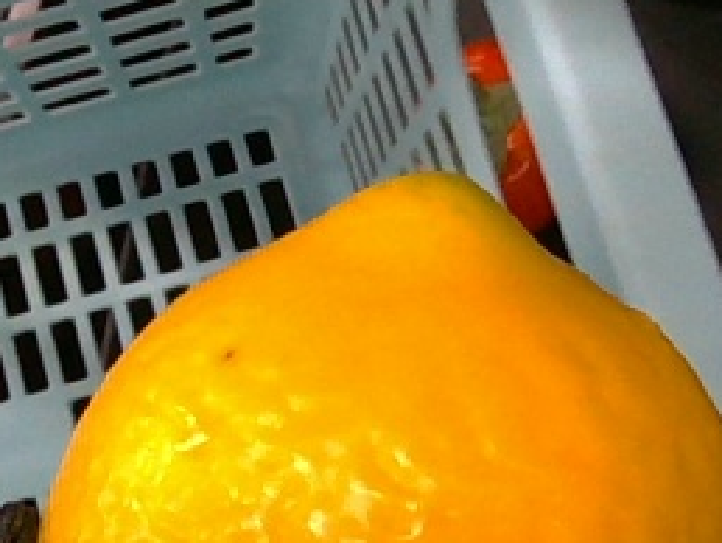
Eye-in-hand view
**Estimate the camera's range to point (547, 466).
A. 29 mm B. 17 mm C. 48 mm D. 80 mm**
D.

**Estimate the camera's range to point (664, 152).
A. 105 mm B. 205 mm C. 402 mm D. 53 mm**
B.

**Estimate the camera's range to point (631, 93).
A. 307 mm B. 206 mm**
B.

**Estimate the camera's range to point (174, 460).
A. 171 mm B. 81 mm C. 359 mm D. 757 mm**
B.

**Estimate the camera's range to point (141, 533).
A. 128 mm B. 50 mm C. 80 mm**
C.

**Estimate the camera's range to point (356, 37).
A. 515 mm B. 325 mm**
B.

